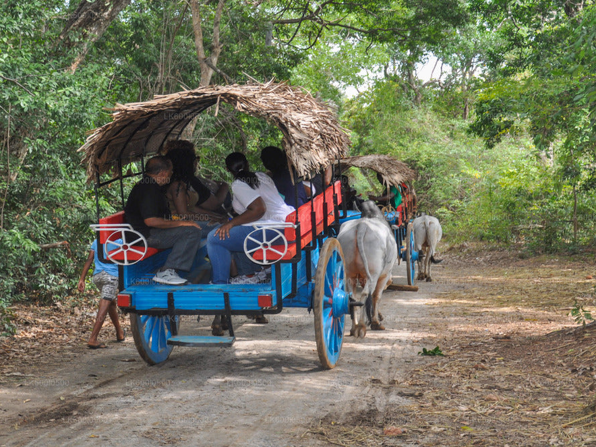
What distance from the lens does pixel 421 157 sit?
27705mm

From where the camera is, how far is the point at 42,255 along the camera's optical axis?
1011cm

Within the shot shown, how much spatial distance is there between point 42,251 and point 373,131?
2176 centimetres

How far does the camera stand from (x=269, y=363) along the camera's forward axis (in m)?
6.87

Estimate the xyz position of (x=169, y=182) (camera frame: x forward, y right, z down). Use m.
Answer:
(6.76, -1.33, -0.43)

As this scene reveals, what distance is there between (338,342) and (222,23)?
9.91 metres

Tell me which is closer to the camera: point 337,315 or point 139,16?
point 337,315

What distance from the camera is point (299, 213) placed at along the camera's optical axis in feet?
20.2

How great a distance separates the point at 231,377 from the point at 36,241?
4.67 m

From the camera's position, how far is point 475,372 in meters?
6.41

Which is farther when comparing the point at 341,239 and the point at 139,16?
the point at 139,16

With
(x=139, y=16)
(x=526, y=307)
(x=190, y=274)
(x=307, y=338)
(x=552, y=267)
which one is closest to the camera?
(x=190, y=274)

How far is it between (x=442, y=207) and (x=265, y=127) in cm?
1371

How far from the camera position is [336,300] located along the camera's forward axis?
6828 millimetres

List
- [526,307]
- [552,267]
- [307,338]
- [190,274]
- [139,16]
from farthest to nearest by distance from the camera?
[552,267]
[139,16]
[526,307]
[307,338]
[190,274]

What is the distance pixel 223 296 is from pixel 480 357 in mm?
2888

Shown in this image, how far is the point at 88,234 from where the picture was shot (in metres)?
10.1

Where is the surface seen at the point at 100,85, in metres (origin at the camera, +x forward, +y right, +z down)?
(9.16, -2.80, -1.95)

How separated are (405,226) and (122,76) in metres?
6.45

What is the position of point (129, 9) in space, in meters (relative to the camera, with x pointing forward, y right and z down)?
(13.24, -3.45, -4.38)

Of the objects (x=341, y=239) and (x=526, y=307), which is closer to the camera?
(x=341, y=239)

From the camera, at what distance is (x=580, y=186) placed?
1771cm

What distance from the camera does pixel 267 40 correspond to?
16105 millimetres
